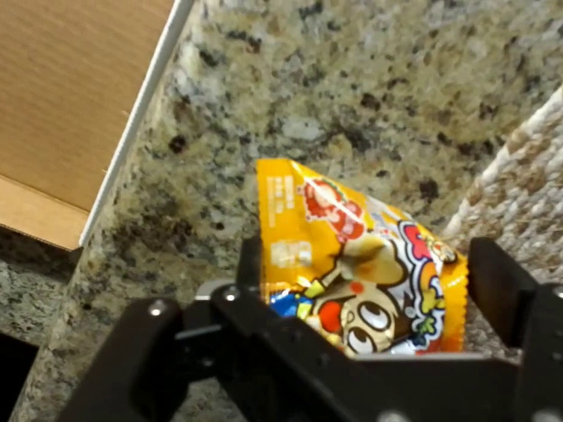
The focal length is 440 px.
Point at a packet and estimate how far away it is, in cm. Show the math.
Pixel: (361, 273)
Endpoints: (261, 231), (463, 323)
Size in the image = √((463 - 261)² + (323 - 231)²) = 222 px
Real size ≈ 7.5 cm
Distance = focal length × real size / size in the image = 440 × 7.5 / 222 = 14.9 cm
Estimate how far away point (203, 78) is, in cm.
15.9
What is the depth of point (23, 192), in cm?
29.7
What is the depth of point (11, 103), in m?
0.28
